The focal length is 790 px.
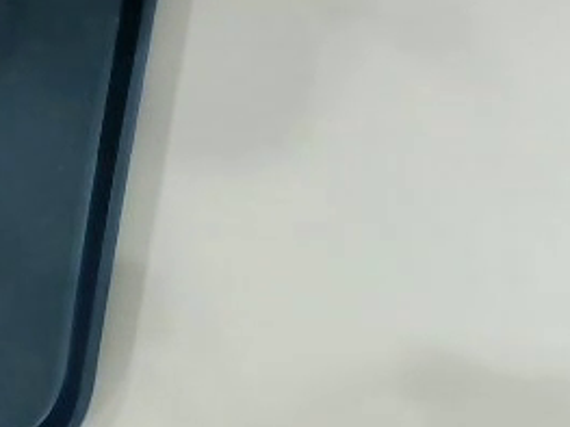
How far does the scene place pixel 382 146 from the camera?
30.7 cm

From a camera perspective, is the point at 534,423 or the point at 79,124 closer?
the point at 79,124

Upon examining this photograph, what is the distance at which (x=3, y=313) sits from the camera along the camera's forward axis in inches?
11.70

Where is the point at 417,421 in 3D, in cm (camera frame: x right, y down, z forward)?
(5.6, 8.5, 31.7)

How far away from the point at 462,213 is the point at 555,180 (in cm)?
4.3

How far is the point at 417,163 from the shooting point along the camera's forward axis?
0.308 metres

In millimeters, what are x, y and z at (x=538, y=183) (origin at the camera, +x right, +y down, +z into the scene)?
(105, -13, 313)

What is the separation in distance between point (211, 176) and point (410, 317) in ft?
0.320

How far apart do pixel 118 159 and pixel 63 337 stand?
0.245ft

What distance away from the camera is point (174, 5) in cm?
29.6

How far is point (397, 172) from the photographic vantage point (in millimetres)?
308

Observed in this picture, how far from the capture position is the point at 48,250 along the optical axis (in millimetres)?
297

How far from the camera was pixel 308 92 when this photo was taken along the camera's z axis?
0.993 feet

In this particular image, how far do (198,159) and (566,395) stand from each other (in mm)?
186

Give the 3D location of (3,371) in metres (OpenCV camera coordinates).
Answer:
(-0.113, 0.064, 0.299)

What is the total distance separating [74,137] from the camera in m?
0.295

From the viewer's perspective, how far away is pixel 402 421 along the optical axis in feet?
1.038

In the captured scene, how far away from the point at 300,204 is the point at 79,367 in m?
0.108

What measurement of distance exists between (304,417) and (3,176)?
0.155m
